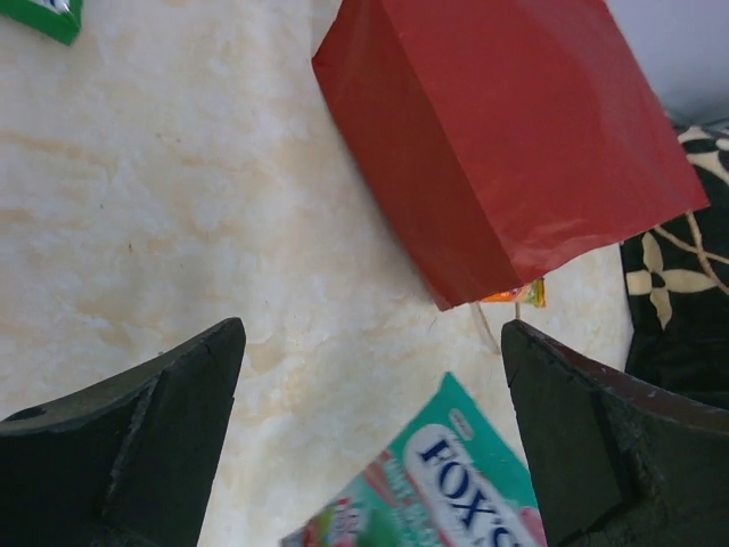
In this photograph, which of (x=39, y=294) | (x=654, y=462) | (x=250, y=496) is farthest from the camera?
(x=250, y=496)

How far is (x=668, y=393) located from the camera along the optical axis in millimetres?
84

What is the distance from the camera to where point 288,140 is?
1.301 feet

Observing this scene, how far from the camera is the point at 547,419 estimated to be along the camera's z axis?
0.110 metres

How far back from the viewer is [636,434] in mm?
73

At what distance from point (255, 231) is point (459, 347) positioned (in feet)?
0.842

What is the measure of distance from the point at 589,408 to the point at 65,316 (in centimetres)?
33.4

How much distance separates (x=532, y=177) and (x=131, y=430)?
0.943ft

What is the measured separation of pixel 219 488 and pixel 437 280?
0.825 ft

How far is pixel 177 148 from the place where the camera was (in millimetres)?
347

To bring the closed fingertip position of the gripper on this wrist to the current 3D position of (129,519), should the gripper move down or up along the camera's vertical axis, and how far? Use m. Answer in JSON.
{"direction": "down", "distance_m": 0.026}

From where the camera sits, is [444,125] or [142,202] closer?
[444,125]

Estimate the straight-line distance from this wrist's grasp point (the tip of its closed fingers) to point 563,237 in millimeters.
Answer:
197

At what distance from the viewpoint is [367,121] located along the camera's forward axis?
37.7 cm

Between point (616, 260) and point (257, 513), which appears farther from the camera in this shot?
point (616, 260)

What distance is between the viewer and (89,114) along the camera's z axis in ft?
1.038

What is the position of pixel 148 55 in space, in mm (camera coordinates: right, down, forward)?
(-170, -168, 338)

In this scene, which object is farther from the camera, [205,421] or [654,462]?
[205,421]

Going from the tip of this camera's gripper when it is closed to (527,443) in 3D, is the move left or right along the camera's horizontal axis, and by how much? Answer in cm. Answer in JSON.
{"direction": "right", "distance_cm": 4.4}

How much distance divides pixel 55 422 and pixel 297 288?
329 millimetres

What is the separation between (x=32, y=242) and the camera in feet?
0.972

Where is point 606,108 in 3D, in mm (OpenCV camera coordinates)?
(189, -133, 353)

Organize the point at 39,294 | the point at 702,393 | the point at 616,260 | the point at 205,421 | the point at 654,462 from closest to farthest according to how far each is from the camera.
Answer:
1. the point at 654,462
2. the point at 205,421
3. the point at 39,294
4. the point at 702,393
5. the point at 616,260

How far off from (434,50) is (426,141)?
0.065 m

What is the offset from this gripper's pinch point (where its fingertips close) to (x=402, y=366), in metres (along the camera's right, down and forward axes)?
(0.032, 0.075, 0.305)

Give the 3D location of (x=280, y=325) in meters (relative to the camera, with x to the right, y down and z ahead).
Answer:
(-0.078, 0.044, 0.387)

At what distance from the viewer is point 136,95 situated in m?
0.333
